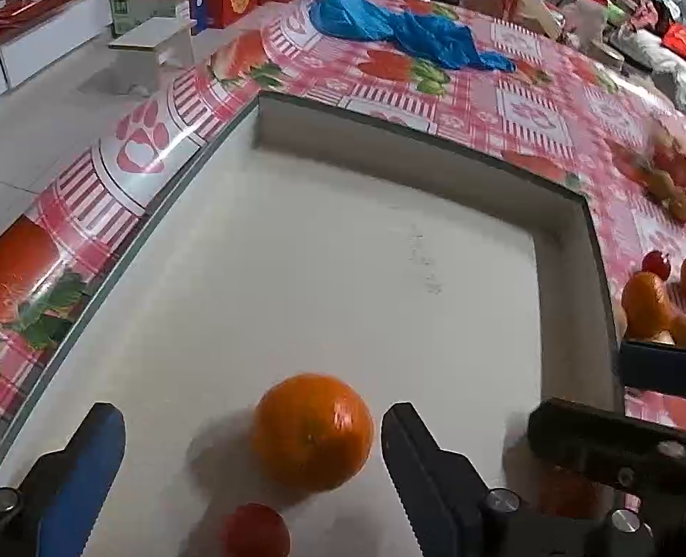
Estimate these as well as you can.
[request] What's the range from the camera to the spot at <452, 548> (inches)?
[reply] 2.8
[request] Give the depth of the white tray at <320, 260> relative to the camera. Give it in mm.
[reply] 218
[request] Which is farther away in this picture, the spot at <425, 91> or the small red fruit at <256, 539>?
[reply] spot at <425, 91>
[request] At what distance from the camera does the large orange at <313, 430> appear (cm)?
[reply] 13.3
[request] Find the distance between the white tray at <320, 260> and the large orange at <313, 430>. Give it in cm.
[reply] 10.1
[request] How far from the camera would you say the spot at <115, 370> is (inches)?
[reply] 6.3
